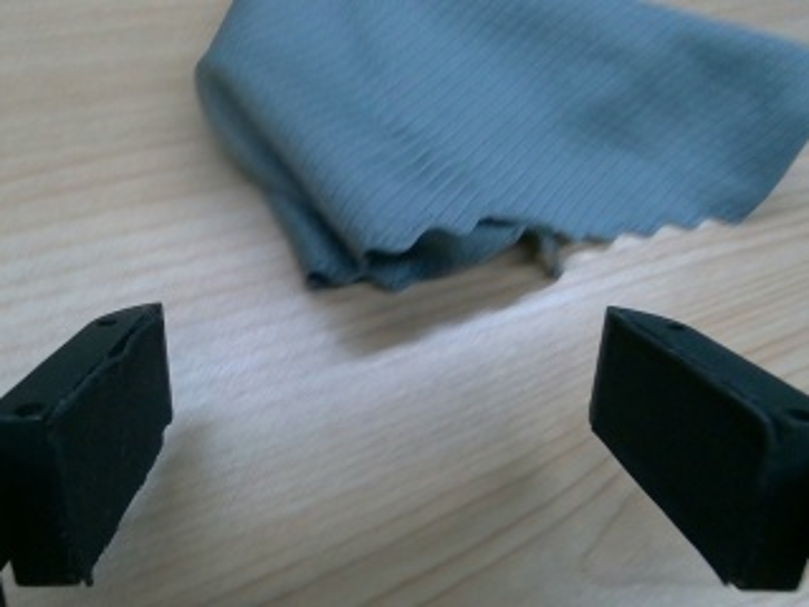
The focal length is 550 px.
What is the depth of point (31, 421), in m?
0.060
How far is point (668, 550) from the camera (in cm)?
10.4
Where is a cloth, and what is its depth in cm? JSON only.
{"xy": [514, 125], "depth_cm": 14.9}
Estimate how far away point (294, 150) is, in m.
0.120
